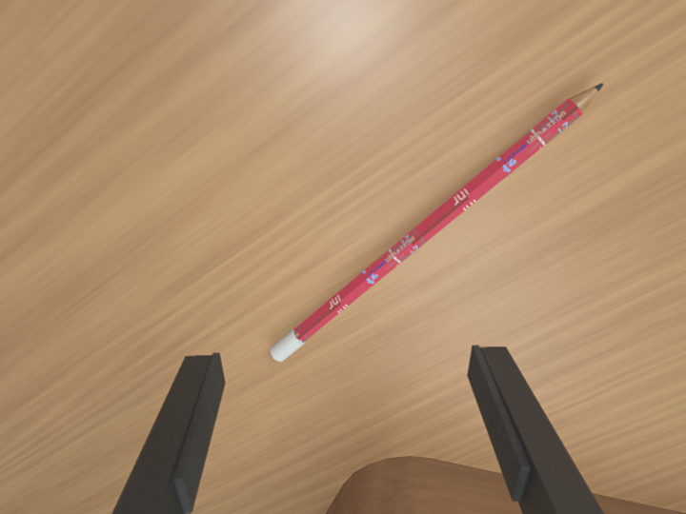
What's the range from the camera to the pencil at pixel column 438, row 219, in cm? A rough figure will do. Answer: Looks like 15 centimeters.
In this picture, how far from the camera is pixel column 582, row 260, in cm? A rough figure will do. Answer: Looks like 16 centimeters.
Does pixel column 238, row 59 appear closer to the camera than pixel column 225, row 282 in this picture? True or false? Answer: true
